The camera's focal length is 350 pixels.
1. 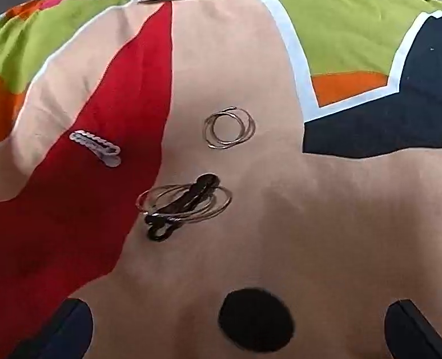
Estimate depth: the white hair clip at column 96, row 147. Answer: ~259 mm
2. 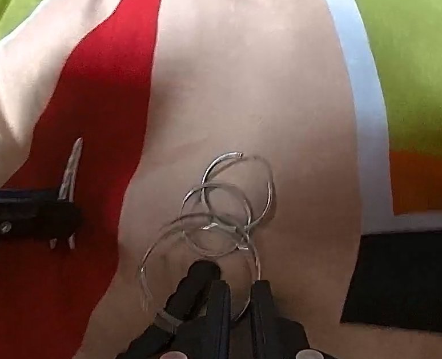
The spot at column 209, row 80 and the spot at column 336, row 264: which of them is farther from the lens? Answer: the spot at column 209, row 80
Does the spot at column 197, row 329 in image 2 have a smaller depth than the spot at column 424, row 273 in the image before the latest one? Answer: yes
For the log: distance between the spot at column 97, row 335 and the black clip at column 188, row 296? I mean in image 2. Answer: ~41 mm
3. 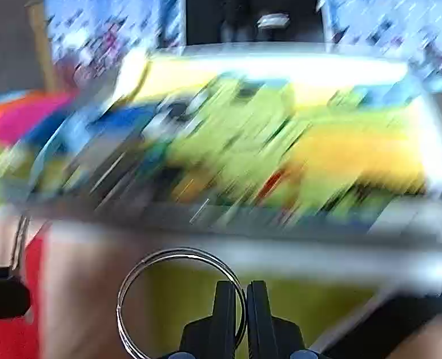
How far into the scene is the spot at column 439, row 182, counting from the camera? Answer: ~224 mm
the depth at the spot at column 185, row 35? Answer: ~997 mm
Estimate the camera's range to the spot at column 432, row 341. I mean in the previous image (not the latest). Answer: ~87 mm
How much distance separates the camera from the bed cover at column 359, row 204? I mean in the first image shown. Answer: ~176 mm
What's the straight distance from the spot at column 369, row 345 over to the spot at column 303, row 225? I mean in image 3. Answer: ~74 mm
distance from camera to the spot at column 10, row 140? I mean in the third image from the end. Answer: ~292 mm
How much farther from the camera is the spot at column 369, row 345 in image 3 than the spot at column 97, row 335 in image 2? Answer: 33 mm
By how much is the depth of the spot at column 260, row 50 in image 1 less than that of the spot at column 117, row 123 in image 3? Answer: 104 mm
